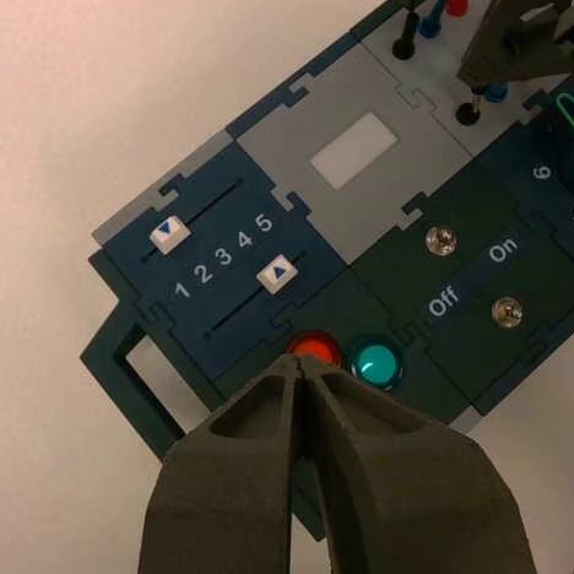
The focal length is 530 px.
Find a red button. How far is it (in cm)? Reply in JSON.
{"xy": [313, 344], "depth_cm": 28.4}
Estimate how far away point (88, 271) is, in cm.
38.6
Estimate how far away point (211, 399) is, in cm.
28.5
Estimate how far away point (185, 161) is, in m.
0.31
